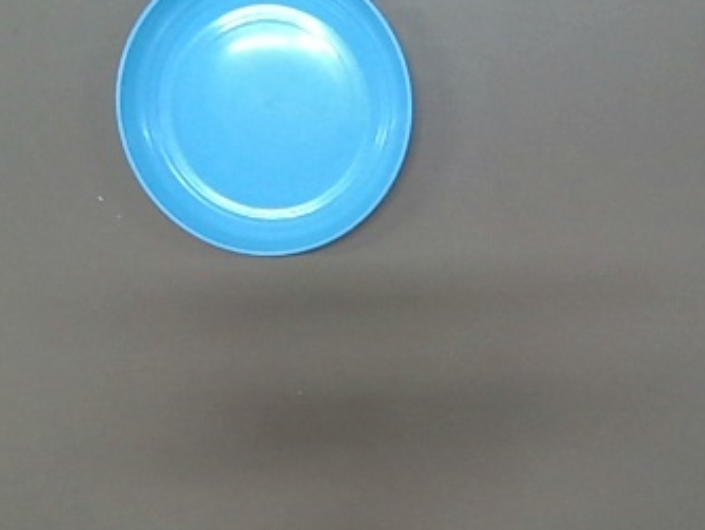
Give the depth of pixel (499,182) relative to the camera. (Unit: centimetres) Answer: Around 57.4 centimetres.
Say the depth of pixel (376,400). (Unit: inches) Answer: It's 24.1 inches away.
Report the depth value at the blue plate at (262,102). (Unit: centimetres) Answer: It's about 56.4 centimetres away.
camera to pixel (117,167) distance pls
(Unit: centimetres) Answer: 58.5 centimetres, roughly.
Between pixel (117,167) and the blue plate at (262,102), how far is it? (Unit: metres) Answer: Roughly 0.116 metres.
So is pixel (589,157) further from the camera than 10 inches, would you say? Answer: yes
